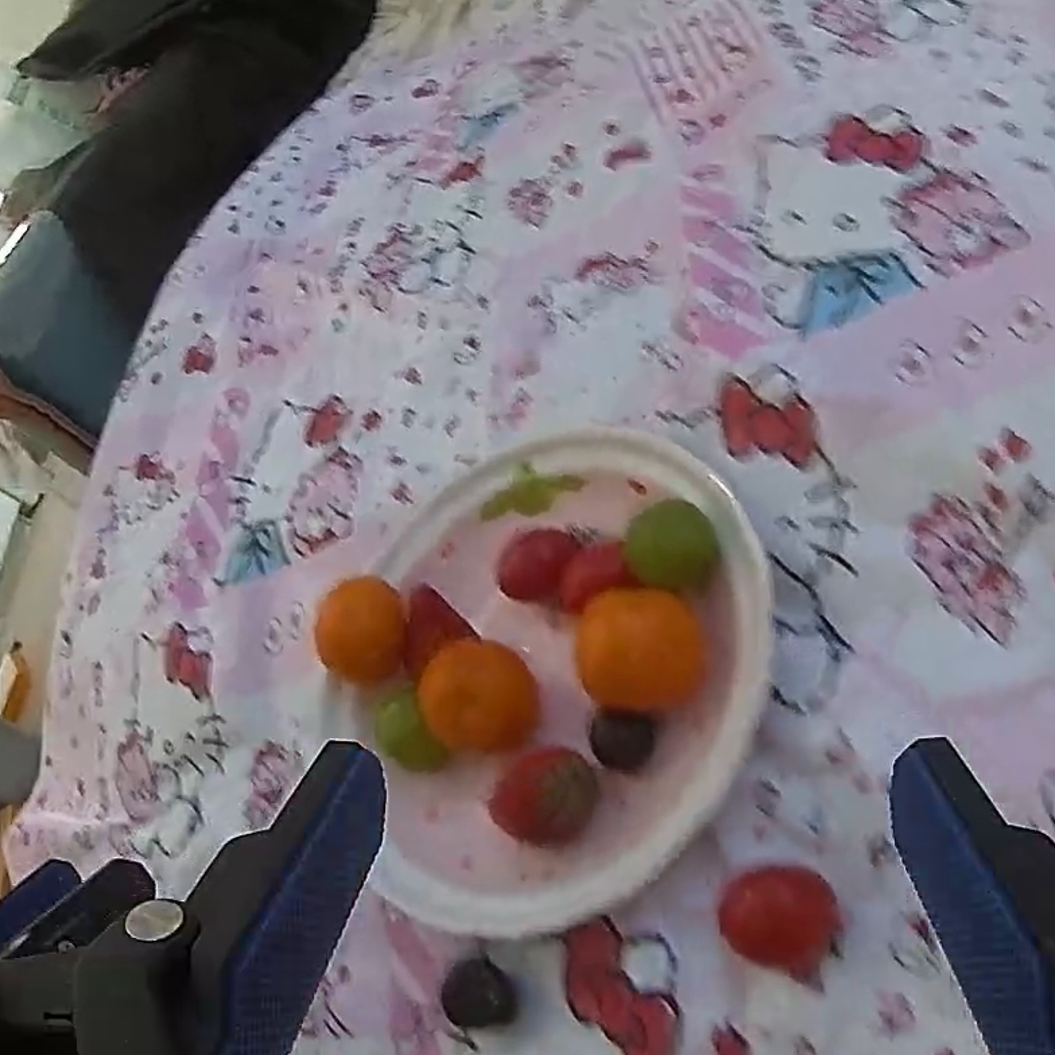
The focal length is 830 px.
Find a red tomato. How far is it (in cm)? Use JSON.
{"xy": [778, 912], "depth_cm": 20.9}
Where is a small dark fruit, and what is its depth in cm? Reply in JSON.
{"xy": [620, 736], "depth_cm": 27.7}
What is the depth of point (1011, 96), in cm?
31.4
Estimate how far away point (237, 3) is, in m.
0.889
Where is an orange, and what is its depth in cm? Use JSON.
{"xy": [636, 651], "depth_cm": 26.5}
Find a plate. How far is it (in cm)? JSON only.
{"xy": [449, 864], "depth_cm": 28.6}
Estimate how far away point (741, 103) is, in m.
0.410
